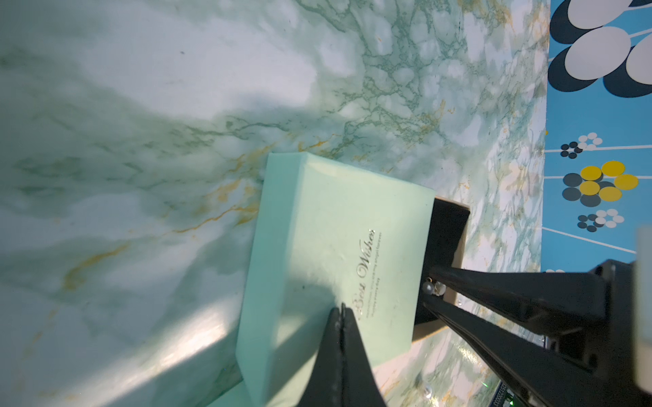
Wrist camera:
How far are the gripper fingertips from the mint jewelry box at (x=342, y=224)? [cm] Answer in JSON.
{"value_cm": 3.9}
